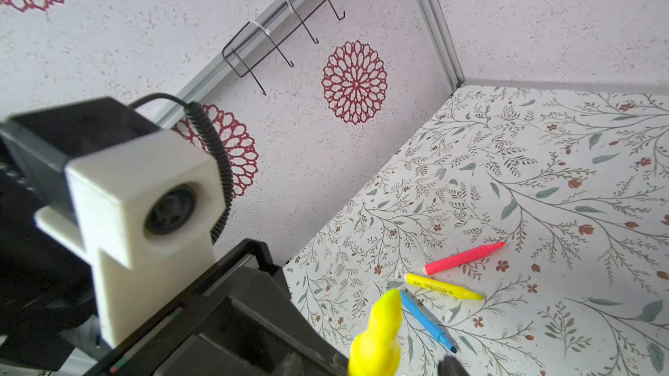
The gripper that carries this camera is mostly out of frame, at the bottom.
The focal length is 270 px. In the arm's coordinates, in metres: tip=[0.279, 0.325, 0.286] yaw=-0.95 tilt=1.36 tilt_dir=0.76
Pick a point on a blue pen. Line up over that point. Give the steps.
Blue pen: at (425, 321)
Spot straight below the gripper: (367, 371)
Error right in the picture ≈ -0.067 m (as if seen from straight overhead; perspective puts the point's pixel right of the landing spot)
Error up in the picture ≈ 0.154 m
Picture right, in the arm's axes = (cos(yaw), sin(yaw)) = (cos(-0.95), sin(-0.95)) = (0.582, -0.813)
Picture up, in the arm's axes = (-sin(yaw), cos(yaw)) = (0.813, 0.582)
Move = error right × picture right + error up × picture up = -0.067 × (0.582, -0.813) + 0.154 × (0.813, 0.582) = (0.086, 0.144) m
New position = tip + move = (0.279, 0.325) + (0.086, 0.144) = (0.365, 0.469) m
Length of the move = √(0.086² + 0.144²) = 0.168 m
Already lined up (within 0.02 m)? 0.168 ≥ 0.02, so no
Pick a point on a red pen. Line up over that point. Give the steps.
Red pen: at (463, 258)
Spot straight below the gripper: (367, 371)
Error right in the picture ≈ 0.006 m
Error up in the picture ≈ 0.223 m
Picture right, in the arm's axes = (cos(yaw), sin(yaw)) = (cos(-0.95), sin(-0.95)) = (0.582, -0.813)
Picture up, in the arm's axes = (-sin(yaw), cos(yaw)) = (0.813, 0.582)
Move = error right × picture right + error up × picture up = 0.006 × (0.582, -0.813) + 0.223 × (0.813, 0.582) = (0.185, 0.125) m
New position = tip + move = (0.279, 0.325) + (0.185, 0.125) = (0.464, 0.450) m
Length of the move = √(0.185² + 0.125²) = 0.223 m
Already lined up (within 0.02 m)? 0.223 ≥ 0.02, so no
